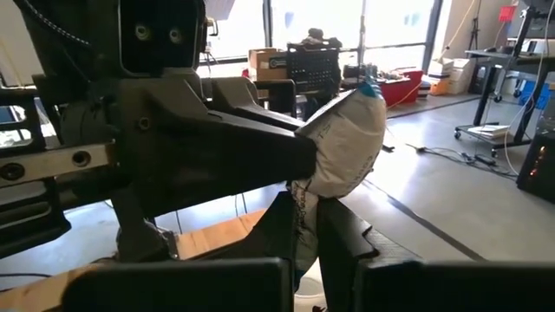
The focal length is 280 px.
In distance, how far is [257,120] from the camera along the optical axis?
5.26 inches

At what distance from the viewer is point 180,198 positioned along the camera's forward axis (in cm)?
12.7

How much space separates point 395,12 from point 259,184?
5.23m

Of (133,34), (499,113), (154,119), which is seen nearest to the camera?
(154,119)

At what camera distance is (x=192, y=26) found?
0.16 metres

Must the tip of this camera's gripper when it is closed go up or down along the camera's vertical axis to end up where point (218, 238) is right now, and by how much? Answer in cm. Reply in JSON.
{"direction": "down", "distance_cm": 19.8}

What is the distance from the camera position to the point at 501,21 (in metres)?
4.49

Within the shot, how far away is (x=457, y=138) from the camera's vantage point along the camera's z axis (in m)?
3.46

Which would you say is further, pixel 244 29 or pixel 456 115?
pixel 456 115

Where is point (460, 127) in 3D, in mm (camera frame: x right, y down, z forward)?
(2124, -335, 3338)

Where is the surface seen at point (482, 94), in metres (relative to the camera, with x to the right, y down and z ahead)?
(2.362, -0.723, 3.300)

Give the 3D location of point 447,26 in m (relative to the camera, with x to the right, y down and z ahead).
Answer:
(2.796, -2.214, 4.756)

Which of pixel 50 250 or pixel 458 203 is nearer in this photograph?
pixel 50 250

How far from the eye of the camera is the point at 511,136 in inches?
120.84

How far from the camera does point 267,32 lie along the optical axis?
11.168 ft

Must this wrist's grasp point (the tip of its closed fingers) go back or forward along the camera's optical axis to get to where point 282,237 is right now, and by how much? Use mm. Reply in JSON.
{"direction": "back", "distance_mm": 41}

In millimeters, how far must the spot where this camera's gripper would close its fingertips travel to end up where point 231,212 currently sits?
2184

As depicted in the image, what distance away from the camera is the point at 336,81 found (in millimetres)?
2507

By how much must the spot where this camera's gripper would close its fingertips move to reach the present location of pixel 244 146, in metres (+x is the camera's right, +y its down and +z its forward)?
(-0.026, -0.022, 0.000)

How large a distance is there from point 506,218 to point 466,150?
4.068 ft

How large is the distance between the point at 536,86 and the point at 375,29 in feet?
7.88

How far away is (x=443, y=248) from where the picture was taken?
6.101 ft

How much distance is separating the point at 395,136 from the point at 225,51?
7.761 feet

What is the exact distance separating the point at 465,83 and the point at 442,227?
13.778ft

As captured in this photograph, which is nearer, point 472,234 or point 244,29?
point 472,234

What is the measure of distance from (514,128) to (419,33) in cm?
250.2

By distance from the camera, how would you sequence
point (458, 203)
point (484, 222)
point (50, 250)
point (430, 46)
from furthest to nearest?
1. point (430, 46)
2. point (458, 203)
3. point (484, 222)
4. point (50, 250)
